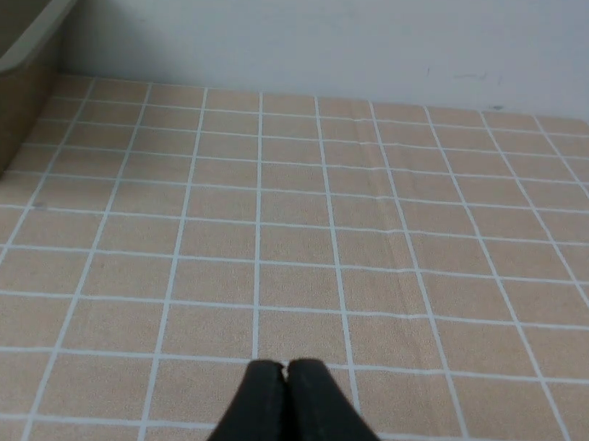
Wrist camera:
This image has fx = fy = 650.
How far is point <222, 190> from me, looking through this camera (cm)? about 44.0 cm
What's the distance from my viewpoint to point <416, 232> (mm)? about 423 mm
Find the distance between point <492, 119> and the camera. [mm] about 577 mm
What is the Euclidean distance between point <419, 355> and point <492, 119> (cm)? about 30.7 cm
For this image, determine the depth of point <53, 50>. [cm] about 49.8 cm
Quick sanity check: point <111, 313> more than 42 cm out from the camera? no
